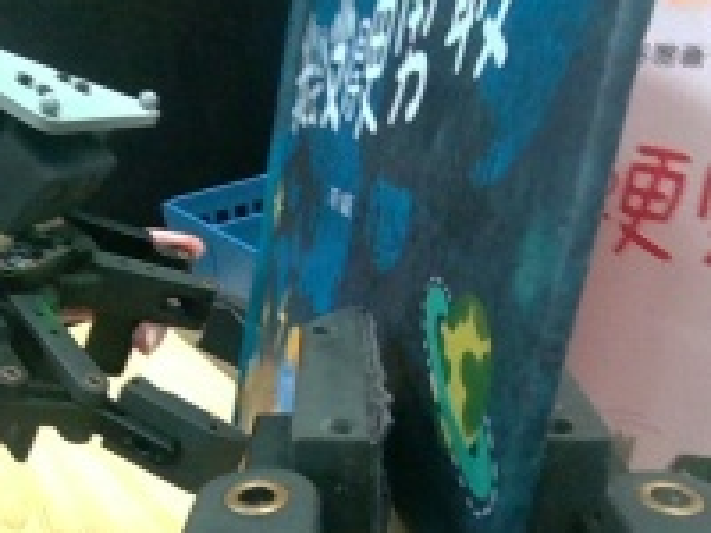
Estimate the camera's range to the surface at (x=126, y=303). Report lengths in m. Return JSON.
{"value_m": 0.284}
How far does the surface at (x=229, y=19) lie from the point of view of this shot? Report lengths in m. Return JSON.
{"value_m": 1.355}
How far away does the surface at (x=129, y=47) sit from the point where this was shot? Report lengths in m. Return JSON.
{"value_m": 1.277}
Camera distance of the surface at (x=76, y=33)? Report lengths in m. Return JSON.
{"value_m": 1.229}
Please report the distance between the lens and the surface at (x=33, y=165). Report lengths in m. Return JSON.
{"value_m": 0.246}
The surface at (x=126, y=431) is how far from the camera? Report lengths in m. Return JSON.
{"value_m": 0.220}
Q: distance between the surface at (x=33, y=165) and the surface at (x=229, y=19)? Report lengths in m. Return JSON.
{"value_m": 1.181}
